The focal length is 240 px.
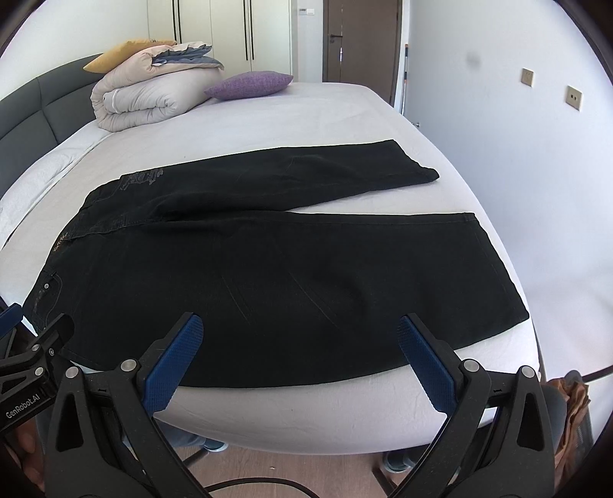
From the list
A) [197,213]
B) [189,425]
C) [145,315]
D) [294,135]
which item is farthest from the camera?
[294,135]

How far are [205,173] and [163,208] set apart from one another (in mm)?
119

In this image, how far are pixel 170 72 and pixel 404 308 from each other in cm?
155.5

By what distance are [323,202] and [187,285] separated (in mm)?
232

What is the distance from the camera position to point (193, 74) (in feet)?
3.32

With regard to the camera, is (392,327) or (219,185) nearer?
(392,327)

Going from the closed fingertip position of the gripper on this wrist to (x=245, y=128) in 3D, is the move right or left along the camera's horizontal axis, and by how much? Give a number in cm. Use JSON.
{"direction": "left", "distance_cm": 19.0}

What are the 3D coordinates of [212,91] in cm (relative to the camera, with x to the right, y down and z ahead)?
(-51.8, -92.8, 103.9)

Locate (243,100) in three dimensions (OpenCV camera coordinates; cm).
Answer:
(-32.4, -83.5, 106.3)

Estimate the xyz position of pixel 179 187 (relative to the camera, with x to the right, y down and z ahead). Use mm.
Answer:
(-227, -119, 375)

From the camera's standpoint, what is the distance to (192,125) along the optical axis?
0.79 m

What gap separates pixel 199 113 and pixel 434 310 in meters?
1.25

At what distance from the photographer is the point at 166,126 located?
0.86 meters

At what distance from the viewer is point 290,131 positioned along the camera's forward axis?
0.64m

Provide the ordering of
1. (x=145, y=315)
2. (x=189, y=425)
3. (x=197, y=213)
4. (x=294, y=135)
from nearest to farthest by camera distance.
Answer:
(x=189, y=425) < (x=145, y=315) < (x=197, y=213) < (x=294, y=135)

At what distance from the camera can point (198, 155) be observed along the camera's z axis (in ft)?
1.84

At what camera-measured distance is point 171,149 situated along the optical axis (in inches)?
24.35

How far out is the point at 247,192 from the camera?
0.35m

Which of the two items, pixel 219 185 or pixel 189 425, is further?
pixel 219 185

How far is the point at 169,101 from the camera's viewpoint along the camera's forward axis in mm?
896

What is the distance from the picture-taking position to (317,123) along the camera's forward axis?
2.239 feet

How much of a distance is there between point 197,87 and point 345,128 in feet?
3.51

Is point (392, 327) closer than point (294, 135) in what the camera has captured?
Yes

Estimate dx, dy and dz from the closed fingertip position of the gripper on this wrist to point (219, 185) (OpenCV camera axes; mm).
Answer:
(-142, -149, 238)

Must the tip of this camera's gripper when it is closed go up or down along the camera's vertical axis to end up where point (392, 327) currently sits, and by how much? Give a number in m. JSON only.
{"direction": "down", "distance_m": 0.038}

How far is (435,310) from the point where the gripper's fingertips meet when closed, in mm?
169

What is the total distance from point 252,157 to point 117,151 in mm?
803
